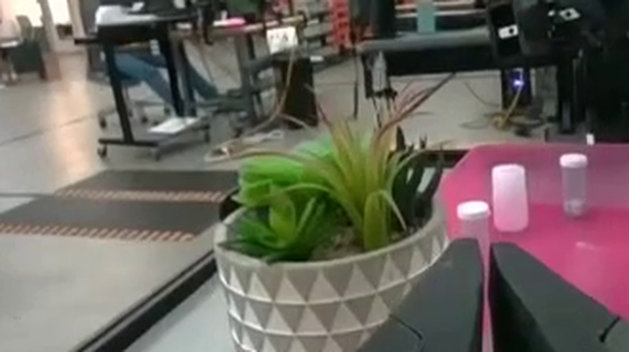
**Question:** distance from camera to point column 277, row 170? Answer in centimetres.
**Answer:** 30.7 centimetres

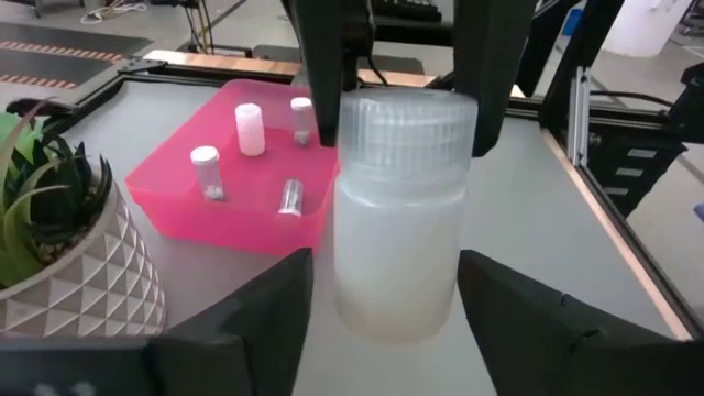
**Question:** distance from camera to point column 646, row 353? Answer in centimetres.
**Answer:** 4.6 centimetres

